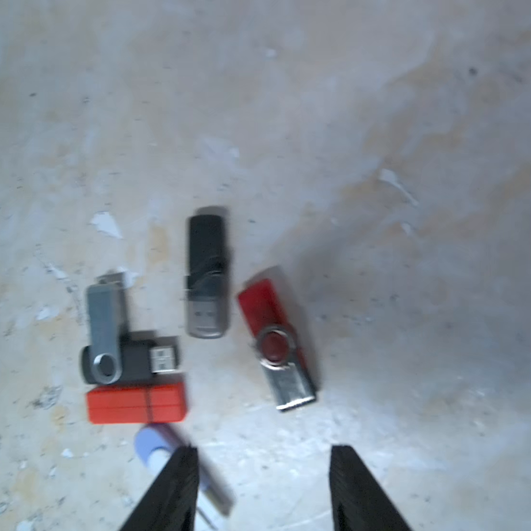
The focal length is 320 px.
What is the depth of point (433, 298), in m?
0.135
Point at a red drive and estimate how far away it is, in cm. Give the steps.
Position in the image: (278, 352)
Endpoints: (255, 351), (297, 337)
Size in the image = √((297 - 255)² + (351 - 337)²) = 44 px
Physical size ≈ 1.9 cm
Depth = focal length × physical size / size in the image = 320 × 1.9 / 44 = 13.8 cm
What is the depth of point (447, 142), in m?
0.131
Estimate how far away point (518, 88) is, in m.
0.124
